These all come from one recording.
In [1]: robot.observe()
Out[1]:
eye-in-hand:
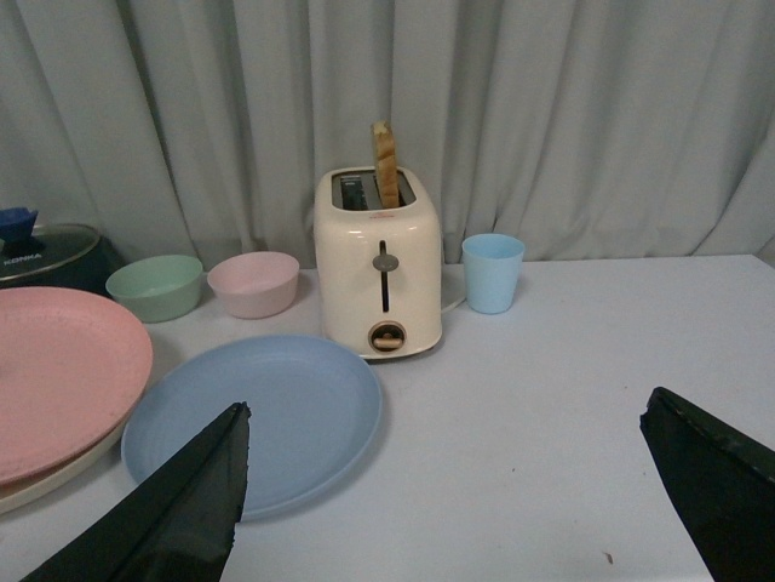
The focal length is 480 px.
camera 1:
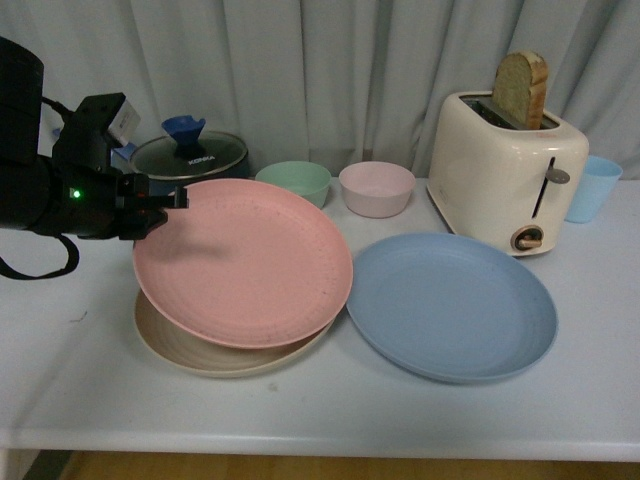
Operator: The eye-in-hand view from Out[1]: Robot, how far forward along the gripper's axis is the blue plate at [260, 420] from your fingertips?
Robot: About 26.3 centimeters
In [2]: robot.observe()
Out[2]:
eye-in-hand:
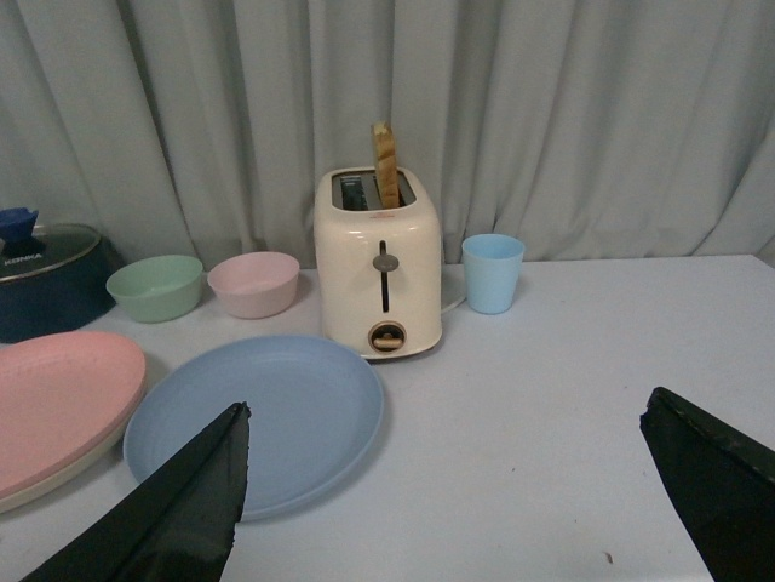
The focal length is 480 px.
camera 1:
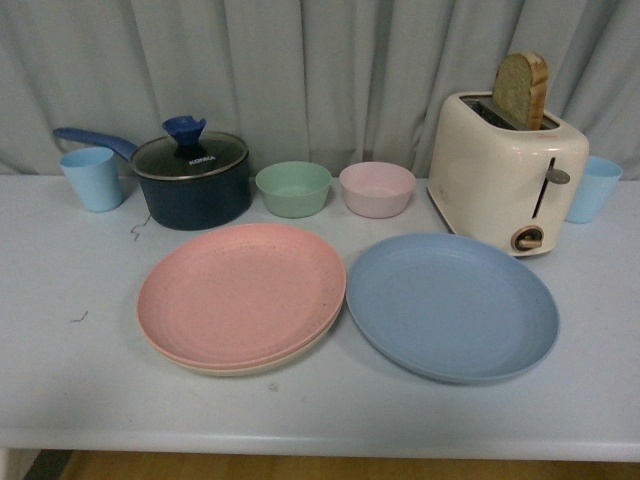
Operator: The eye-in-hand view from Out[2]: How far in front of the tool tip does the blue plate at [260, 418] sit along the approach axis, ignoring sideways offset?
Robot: About 26.5 centimeters
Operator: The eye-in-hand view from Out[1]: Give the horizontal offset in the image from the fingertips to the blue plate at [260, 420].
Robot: Left: 13.0 centimeters
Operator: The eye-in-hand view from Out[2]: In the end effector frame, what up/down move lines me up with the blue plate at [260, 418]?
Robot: Down: 26.3 centimeters
